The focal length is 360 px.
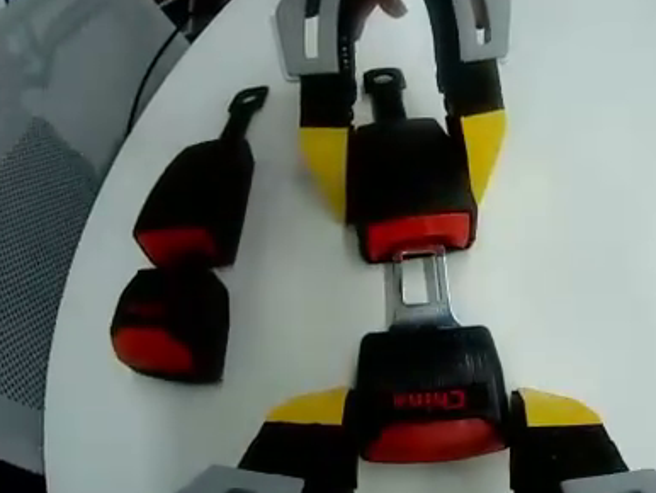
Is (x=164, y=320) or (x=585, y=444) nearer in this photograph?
(x=585, y=444)

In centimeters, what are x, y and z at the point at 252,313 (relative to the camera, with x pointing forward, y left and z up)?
(16.5, 3.6, -3.1)

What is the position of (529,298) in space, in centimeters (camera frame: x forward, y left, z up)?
(14.2, -8.9, -2.4)

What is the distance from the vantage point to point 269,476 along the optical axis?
65 mm

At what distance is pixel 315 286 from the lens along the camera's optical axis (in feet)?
0.548

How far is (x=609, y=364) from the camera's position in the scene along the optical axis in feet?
0.377

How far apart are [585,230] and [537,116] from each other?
102 mm

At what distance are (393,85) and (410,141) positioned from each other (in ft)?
0.283

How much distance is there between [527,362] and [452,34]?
141 millimetres

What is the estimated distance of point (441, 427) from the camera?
0.327 feet

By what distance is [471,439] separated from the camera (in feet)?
0.318

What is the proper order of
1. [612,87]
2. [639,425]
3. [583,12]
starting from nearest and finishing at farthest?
[639,425]
[612,87]
[583,12]

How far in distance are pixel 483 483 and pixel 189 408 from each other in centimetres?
12.6

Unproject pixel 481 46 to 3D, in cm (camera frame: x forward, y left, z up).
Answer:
(12.3, -5.9, 8.4)

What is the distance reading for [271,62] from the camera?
0.306 meters

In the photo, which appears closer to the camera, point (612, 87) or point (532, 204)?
point (532, 204)

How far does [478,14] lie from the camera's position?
117 mm

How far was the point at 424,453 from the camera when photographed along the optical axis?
0.327 ft

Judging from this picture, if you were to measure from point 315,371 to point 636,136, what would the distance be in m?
0.271

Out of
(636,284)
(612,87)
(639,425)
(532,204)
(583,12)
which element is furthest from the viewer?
(583,12)

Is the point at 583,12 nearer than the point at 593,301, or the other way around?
the point at 593,301

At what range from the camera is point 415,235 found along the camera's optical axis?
0.483ft

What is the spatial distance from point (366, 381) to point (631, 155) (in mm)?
231
